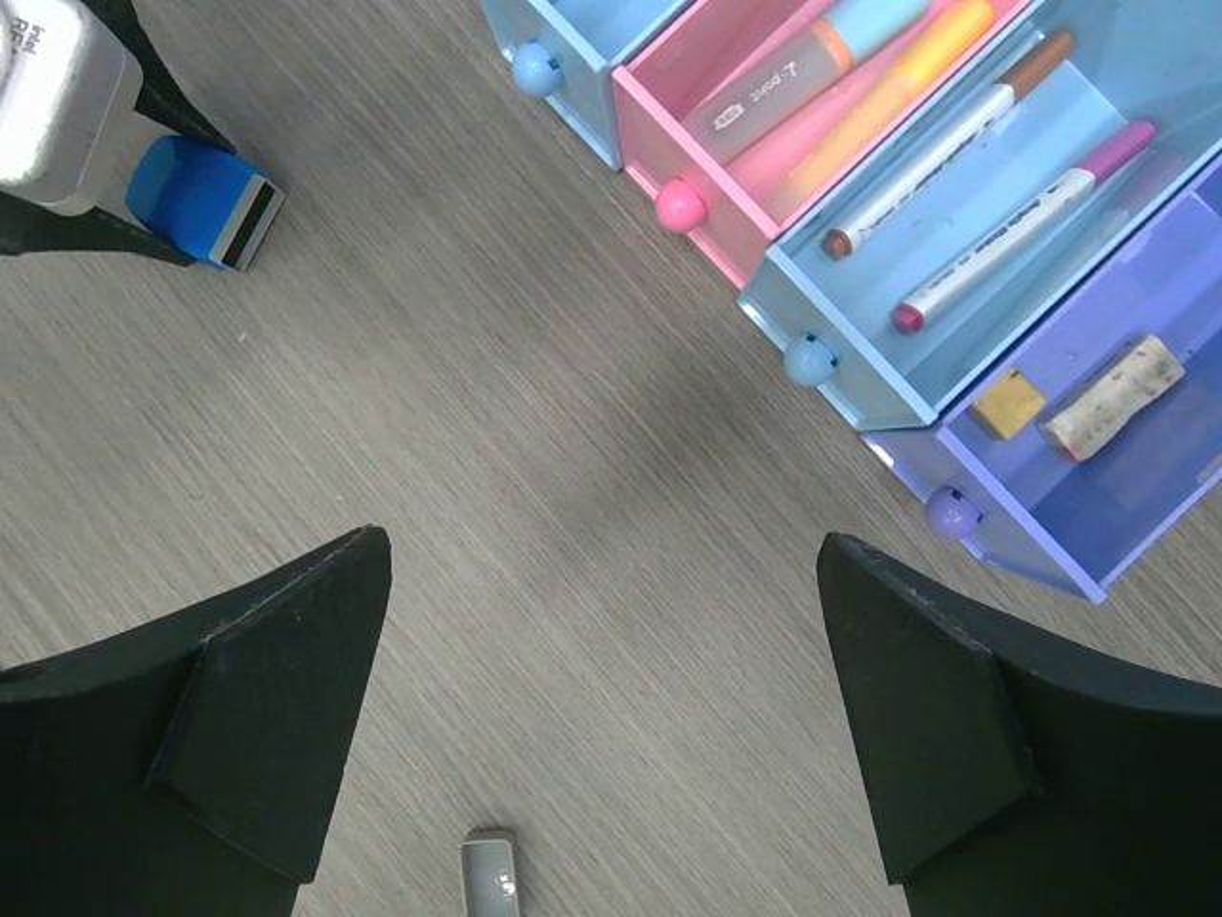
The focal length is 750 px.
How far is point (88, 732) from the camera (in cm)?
6.5
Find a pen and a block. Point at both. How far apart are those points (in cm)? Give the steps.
Pen: pixel (1117, 151), depth ≈ 28.7 cm
Block: pixel (1012, 402), depth ≈ 28.6 cm
Difference in the image plane ≈ 10.6 cm
Depth difference = 28.7 − 28.6 = 0.1 cm
Distance = √(difference in the image plane² + depth difference²) = √(10.6² + 0.1²) = 10.6 cm
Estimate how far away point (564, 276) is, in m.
0.311
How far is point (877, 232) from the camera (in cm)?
30.0
